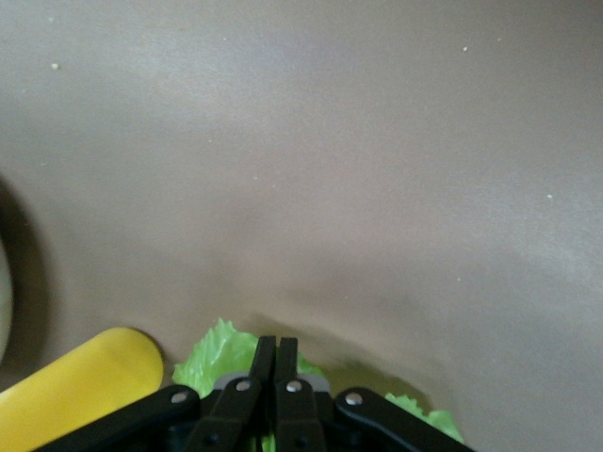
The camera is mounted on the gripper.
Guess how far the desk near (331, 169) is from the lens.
18.5 cm
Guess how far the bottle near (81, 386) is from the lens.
15.7 cm
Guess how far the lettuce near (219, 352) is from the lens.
17.7 cm
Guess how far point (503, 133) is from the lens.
17.4 cm
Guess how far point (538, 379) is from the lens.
18.4 cm
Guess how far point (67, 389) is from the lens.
15.1 cm
